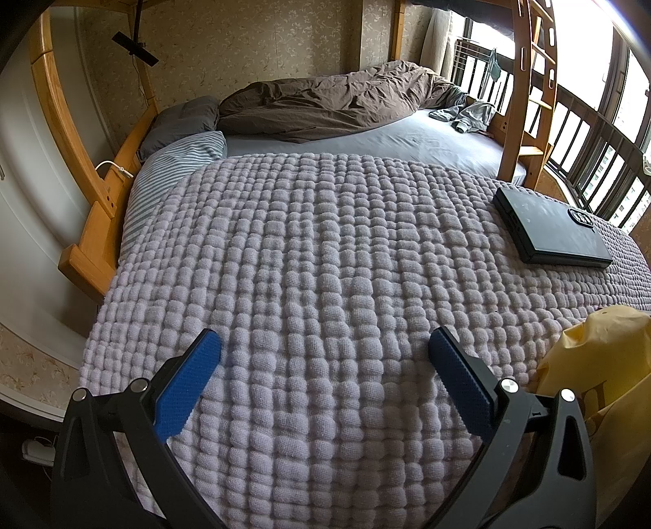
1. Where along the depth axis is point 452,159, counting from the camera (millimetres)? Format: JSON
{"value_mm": 993}
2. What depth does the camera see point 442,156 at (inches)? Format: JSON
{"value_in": 39.6}
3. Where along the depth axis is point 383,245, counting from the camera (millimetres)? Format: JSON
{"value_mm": 155}
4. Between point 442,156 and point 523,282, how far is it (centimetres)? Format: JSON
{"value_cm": 110.2}
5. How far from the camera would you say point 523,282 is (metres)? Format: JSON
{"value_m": 0.137}
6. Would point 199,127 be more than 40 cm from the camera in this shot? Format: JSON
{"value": true}
